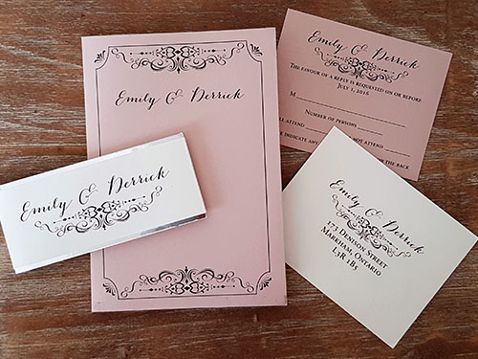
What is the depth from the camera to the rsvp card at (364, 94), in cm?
24.5
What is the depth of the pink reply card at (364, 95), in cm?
24.5
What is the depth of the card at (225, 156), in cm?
24.7
